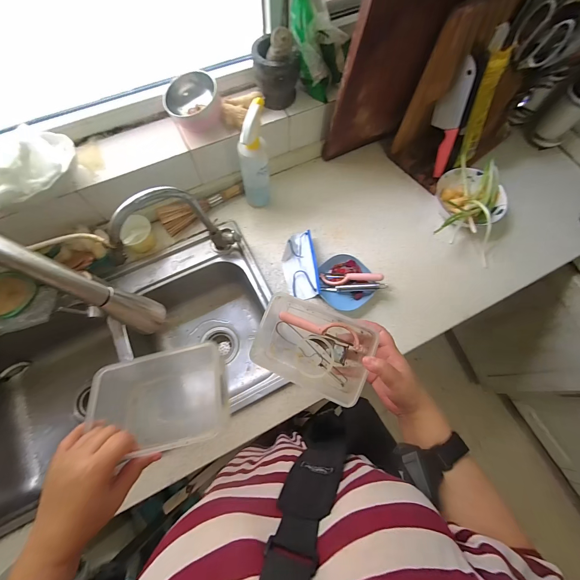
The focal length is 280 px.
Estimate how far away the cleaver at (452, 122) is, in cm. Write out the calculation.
Edges: (471, 55), (432, 178)
Actual size ≈ 32.1 cm
Size in pixels = √((471 − 432)² + (178 − 55)²) = 129 px
Depth = focal length × actual size ÷ size in pixels = 280 × 32.1 ÷ 129 = 69.7 cm
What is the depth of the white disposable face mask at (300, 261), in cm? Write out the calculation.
Edges: (293, 234), (308, 299)
Actual size ≈ 16.2 cm
Size in pixels = √((308 − 293)² + (299 − 234)²) = 67 px
Depth = focal length × actual size ÷ size in pixels = 280 × 16.2 ÷ 67 = 67.7 cm
